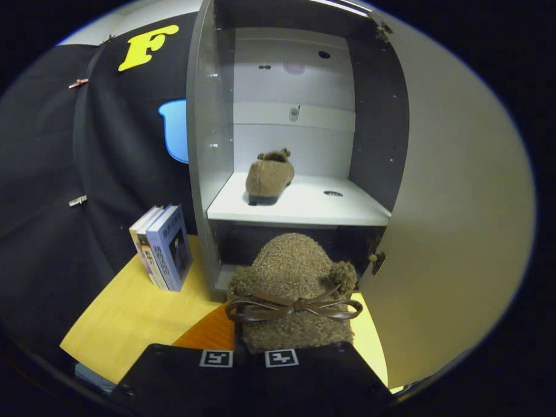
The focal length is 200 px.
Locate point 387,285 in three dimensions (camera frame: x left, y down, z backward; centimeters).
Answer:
(-20.1, 15.0, -28.7)

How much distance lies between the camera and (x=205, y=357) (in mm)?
54

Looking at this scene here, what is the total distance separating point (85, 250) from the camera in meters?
0.533

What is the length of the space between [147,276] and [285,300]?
58.5cm

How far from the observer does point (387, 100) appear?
30.3 centimetres

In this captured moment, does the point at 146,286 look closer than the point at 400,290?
No

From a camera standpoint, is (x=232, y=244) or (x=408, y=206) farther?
(x=232, y=244)

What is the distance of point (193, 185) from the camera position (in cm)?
26.8

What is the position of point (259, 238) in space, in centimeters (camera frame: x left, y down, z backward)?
(5.0, 9.9, -55.1)

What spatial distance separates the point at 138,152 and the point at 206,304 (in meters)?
0.642

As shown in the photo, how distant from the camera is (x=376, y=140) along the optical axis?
392 millimetres

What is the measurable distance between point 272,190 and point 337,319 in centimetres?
24.5

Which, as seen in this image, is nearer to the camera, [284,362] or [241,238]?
[284,362]

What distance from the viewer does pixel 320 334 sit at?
8.1 cm

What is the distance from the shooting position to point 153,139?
0.568 m

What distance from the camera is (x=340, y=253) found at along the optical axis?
508 millimetres

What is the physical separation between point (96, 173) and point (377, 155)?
96.6 cm

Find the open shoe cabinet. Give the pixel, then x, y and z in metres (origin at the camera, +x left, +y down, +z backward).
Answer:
(199, 143), at (0.112, -0.111, -0.257)

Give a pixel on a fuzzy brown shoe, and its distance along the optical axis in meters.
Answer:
(293, 275), 0.127 meters
